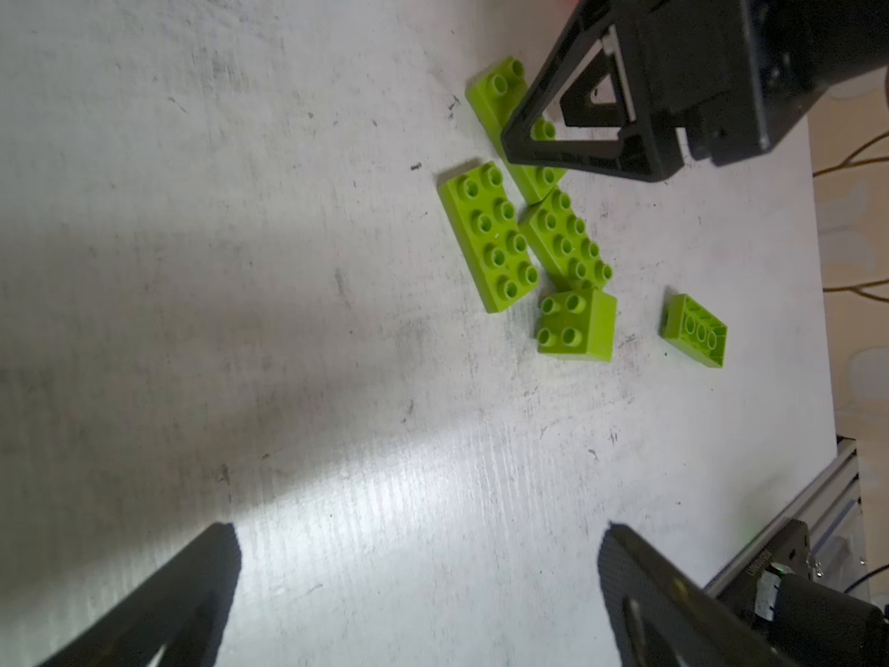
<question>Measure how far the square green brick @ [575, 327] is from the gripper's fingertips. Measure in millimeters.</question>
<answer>131</answer>
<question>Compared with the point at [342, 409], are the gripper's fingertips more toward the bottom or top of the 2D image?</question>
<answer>bottom</answer>
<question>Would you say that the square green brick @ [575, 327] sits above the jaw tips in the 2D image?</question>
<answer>yes</answer>
